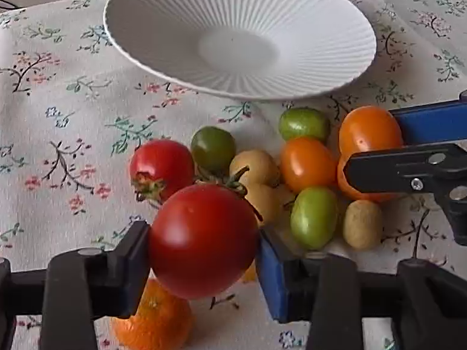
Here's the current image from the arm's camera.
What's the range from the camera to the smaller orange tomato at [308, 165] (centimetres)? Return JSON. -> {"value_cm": 25.4}
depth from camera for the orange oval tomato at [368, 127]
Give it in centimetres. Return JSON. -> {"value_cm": 19.2}
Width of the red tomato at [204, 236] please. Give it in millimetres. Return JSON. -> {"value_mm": 32}
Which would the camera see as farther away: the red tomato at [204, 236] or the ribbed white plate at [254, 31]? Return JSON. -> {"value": "ribbed white plate"}
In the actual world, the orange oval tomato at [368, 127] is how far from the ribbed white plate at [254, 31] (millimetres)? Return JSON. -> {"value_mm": 211}
